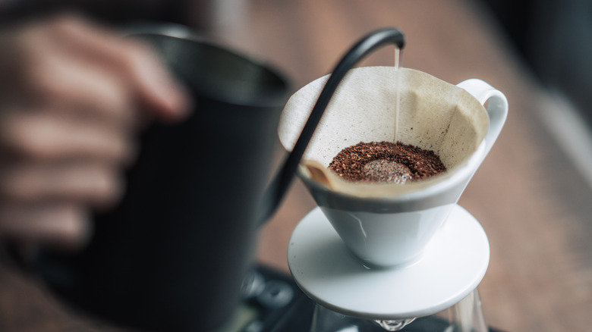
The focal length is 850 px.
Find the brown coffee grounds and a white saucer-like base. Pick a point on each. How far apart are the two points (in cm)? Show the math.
Brown coffee grounds: pixel (386, 162), depth ≈ 45.9 cm
White saucer-like base: pixel (388, 284), depth ≈ 46.7 cm
Difference across the image ≈ 6.7 cm
Depth difference = 46.7 - 45.9 = 0.8 cm
Straight-line distance = √(difference across the image² + depth difference²) = √(6.7² + 0.8²) = 6.7 cm
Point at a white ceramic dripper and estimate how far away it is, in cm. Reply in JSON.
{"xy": [420, 126], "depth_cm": 46.7}
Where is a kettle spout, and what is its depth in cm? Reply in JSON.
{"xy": [319, 111], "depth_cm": 41.8}
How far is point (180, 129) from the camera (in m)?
0.381
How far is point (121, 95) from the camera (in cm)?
39.0
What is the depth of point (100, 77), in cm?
39.2
